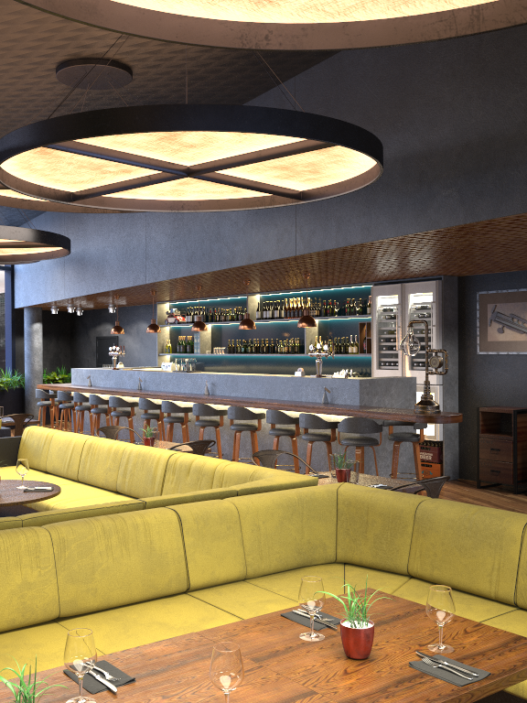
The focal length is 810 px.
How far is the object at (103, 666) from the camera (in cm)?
251.2
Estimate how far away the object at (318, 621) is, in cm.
303.3
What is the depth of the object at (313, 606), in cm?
286.3
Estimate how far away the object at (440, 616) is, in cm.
274.2
